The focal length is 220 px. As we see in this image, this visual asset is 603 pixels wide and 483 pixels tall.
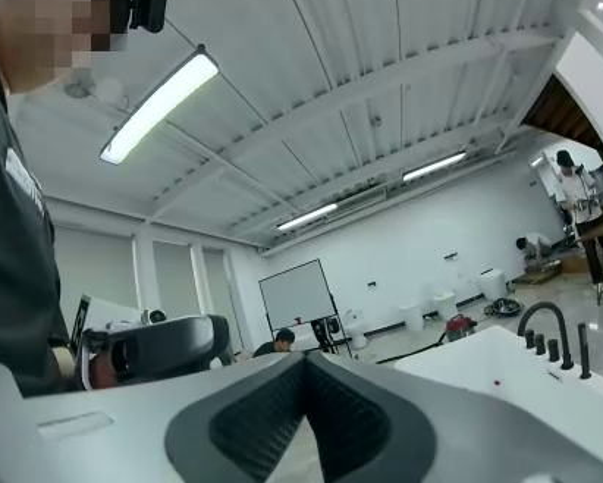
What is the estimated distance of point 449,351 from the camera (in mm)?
1215

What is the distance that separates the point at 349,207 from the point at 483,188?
3.077m

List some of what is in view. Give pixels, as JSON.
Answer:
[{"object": "tub", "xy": [581, 423]}]

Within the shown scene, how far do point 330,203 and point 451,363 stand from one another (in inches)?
128.23

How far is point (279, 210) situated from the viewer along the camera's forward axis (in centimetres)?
401.2

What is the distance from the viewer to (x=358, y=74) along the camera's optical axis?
1.779m

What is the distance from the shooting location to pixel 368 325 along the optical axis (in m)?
4.501

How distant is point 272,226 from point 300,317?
195.8 cm

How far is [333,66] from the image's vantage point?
1.659 meters

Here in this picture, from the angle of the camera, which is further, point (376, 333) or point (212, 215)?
point (376, 333)

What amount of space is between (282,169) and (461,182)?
3.935 m

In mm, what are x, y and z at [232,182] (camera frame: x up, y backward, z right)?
(821, -2975, -970)

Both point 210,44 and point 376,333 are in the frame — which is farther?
point 376,333

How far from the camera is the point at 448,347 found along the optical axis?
1.235 m

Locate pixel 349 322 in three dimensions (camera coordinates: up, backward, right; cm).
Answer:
(-172.9, -447.2, 102.3)

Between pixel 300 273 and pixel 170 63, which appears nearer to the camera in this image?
pixel 170 63

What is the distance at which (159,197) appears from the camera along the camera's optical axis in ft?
8.847

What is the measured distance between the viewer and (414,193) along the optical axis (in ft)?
14.002
